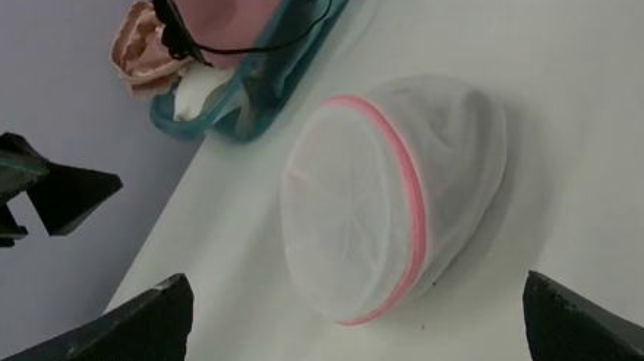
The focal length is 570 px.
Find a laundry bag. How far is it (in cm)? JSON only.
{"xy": [392, 173], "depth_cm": 34.6}
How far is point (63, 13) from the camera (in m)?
0.762
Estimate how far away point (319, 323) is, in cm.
48.4
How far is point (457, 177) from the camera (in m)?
0.361
